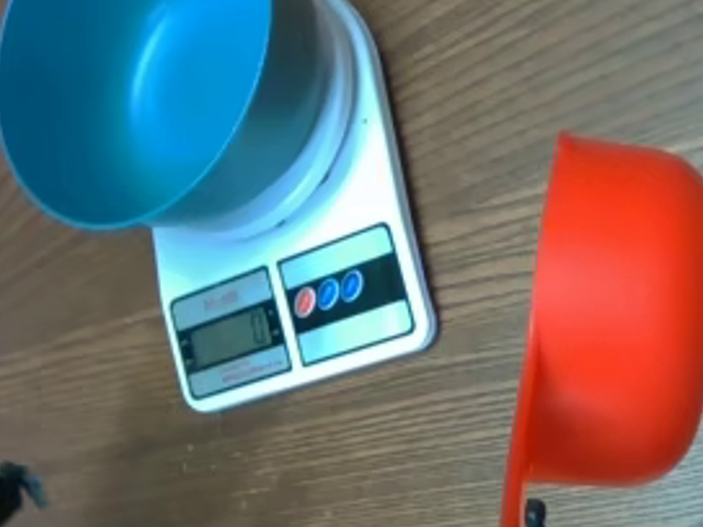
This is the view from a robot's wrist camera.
- the blue bowl @ (x=135, y=34)–the point at (x=50, y=282) distance: 175 mm
- the blue bowl @ (x=135, y=34) depth: 481 mm
- viewer distance to the point at (x=164, y=502): 491 mm
- less depth (the point at (x=42, y=450) vs the point at (x=231, y=432)): The point at (x=231, y=432)
- the point at (x=288, y=293)/the point at (x=50, y=282) closer to camera: The point at (x=288, y=293)
